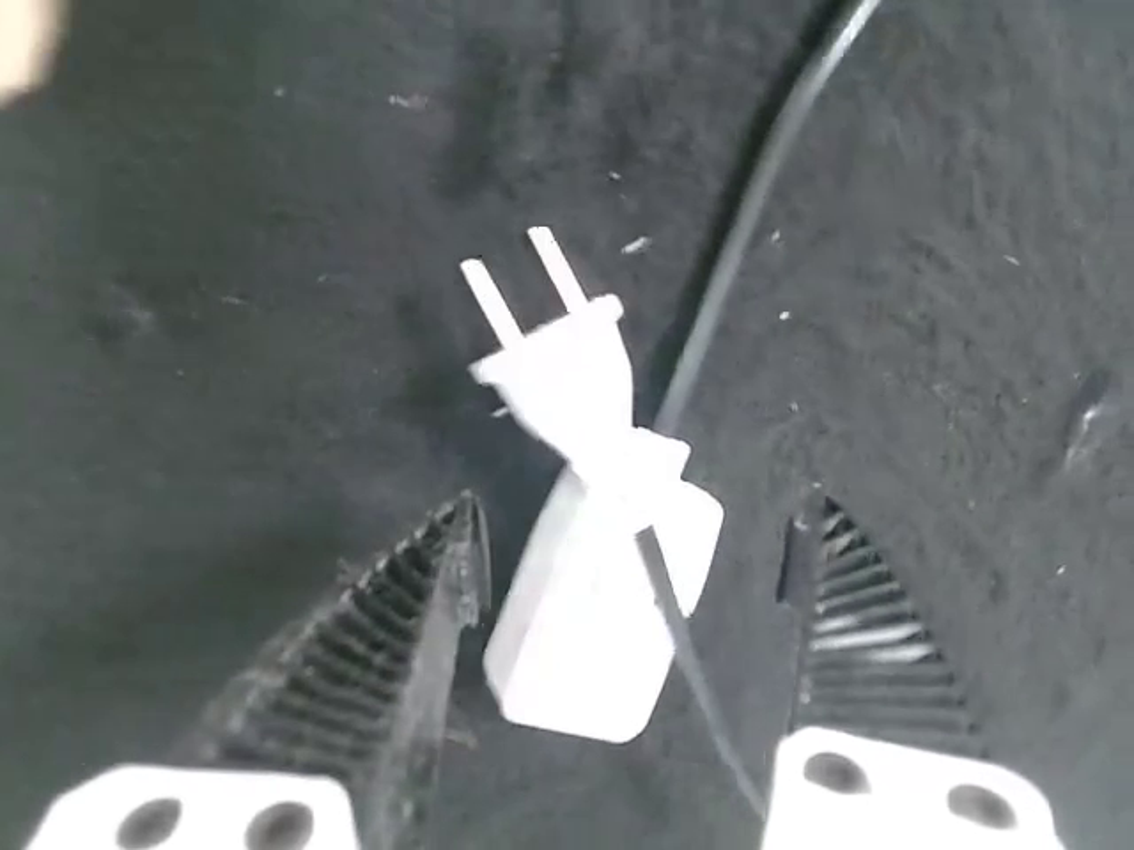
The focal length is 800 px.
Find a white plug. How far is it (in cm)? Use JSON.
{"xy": [580, 647], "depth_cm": 14.8}
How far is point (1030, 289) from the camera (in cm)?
17.6
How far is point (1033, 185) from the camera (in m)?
0.17
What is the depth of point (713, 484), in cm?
16.8
